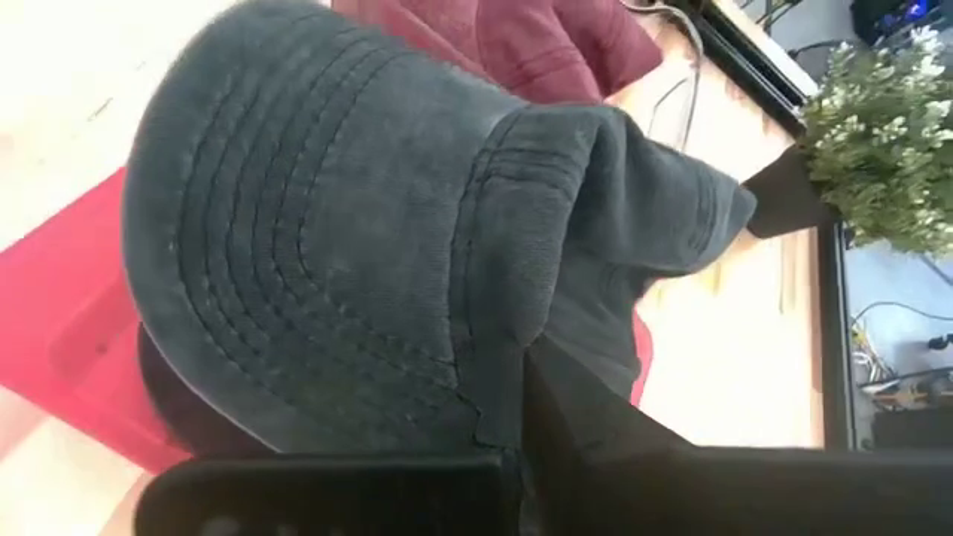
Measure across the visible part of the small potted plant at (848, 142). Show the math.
Actual size ≈ 16.3 cm
Edges: (848, 45), (848, 227)
Apparent size = 227 - 45 = 182 px
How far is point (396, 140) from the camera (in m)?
0.118
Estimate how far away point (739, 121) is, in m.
0.578
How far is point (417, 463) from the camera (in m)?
0.035
